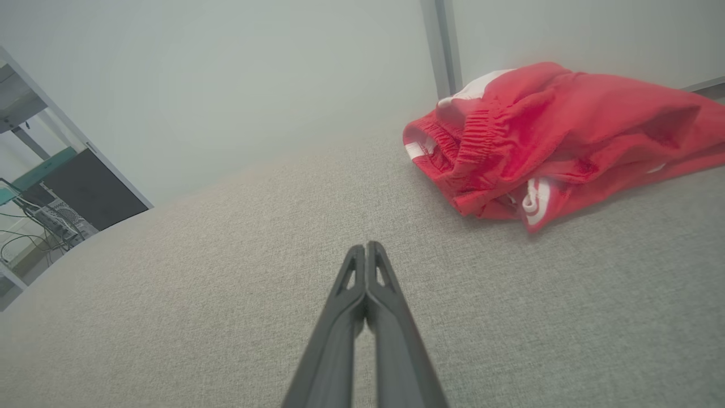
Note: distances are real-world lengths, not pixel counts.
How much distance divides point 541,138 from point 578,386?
0.139m

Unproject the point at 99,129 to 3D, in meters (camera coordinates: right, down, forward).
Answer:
(-0.666, -0.185, 0.686)

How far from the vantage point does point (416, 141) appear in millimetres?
262

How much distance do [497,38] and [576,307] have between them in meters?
0.667

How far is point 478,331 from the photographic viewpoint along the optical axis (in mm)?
161

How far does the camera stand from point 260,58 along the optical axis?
0.645 m

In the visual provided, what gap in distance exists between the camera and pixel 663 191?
0.177 meters

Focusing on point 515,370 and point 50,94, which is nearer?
point 515,370

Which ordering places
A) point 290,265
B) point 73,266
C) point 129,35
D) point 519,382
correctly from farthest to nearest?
point 129,35 > point 73,266 > point 290,265 > point 519,382

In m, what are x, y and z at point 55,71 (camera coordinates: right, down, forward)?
(-0.696, -0.298, 0.592)

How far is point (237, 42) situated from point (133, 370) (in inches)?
25.52

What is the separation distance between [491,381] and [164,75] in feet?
2.707

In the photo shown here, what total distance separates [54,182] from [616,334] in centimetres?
146.5

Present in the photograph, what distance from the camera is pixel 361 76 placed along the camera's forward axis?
673mm

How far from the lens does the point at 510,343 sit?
0.151m

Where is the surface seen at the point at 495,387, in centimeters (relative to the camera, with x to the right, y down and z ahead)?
(6.9, 9.5, 14.0)

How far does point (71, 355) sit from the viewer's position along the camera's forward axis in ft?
0.908

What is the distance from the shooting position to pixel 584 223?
0.184 metres

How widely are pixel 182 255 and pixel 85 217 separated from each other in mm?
1088

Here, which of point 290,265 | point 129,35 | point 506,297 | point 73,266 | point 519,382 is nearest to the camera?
point 519,382

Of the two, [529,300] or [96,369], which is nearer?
[529,300]

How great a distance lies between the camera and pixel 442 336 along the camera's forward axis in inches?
6.48

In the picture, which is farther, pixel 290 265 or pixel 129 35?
pixel 129 35
